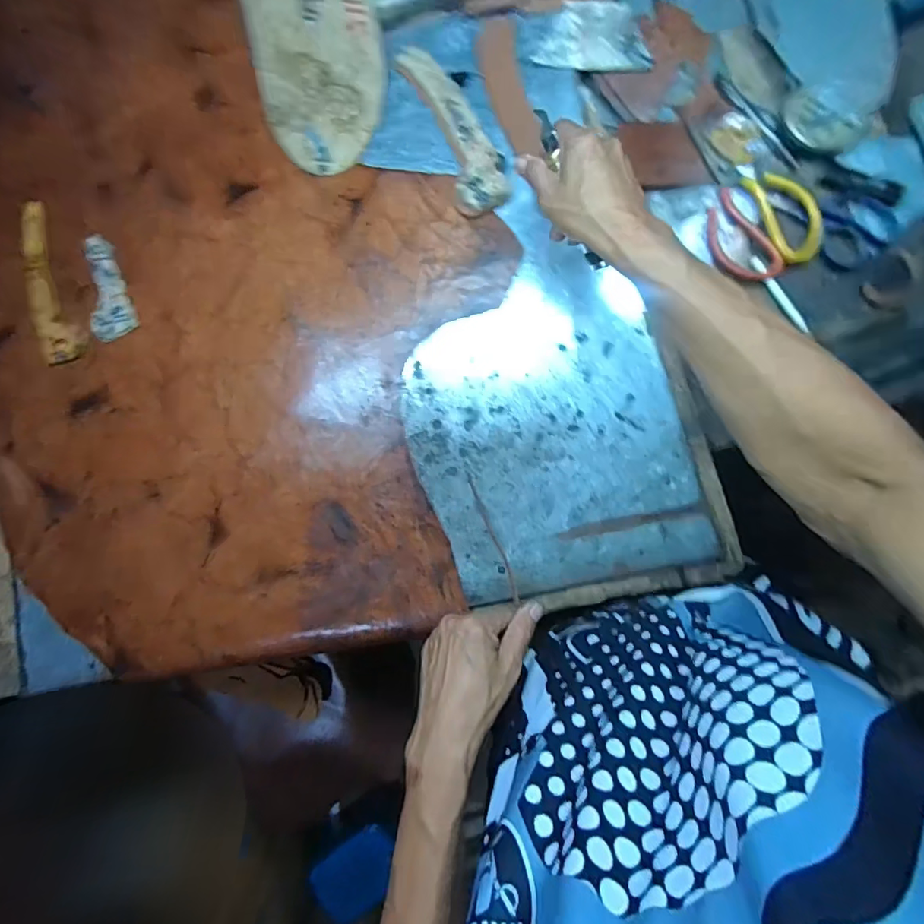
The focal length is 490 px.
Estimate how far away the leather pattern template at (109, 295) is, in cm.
58.1
